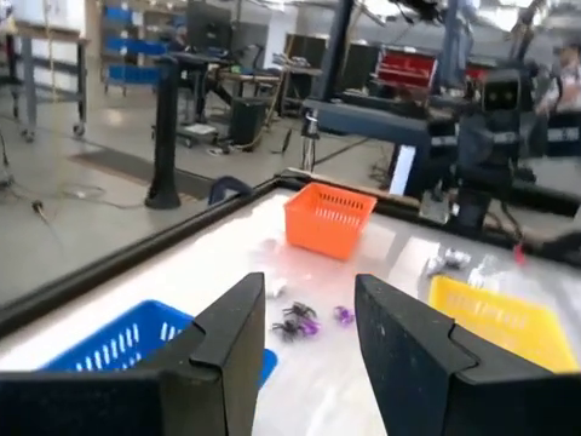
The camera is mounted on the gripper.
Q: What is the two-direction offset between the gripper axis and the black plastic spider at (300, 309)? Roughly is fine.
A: right: 0.01 m; down: 0.17 m
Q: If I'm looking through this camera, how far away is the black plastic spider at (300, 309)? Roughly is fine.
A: 0.41 m
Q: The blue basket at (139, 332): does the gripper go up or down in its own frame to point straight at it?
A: down
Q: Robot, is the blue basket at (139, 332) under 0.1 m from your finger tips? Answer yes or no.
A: no
